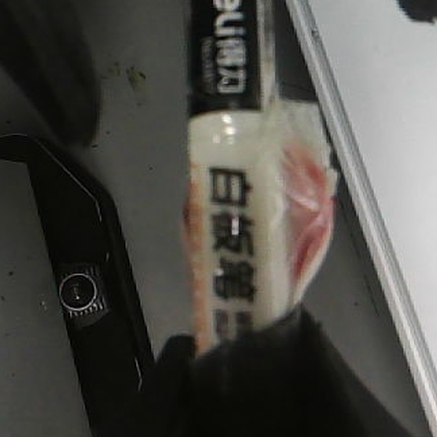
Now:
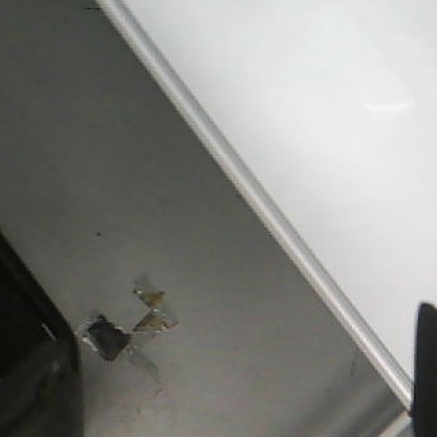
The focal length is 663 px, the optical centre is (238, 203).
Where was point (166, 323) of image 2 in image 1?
hidden
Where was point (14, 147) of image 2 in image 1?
[166, 183]
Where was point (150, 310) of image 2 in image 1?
hidden
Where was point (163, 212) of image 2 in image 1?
hidden
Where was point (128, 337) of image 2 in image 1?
hidden
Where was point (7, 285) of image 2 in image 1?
[118, 309]
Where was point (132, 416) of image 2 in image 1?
out of view
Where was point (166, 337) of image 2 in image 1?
hidden
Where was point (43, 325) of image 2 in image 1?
[136, 359]
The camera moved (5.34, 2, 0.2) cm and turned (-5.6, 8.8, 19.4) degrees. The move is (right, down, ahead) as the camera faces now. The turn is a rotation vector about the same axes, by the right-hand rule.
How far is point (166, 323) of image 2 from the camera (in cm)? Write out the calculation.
Same point in image 1: hidden, so can't triangulate
Estimated depth ≈ 108.7 cm
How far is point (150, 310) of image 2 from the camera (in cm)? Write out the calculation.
Same point in image 1: hidden, so can't triangulate
Estimated depth ≈ 108.4 cm
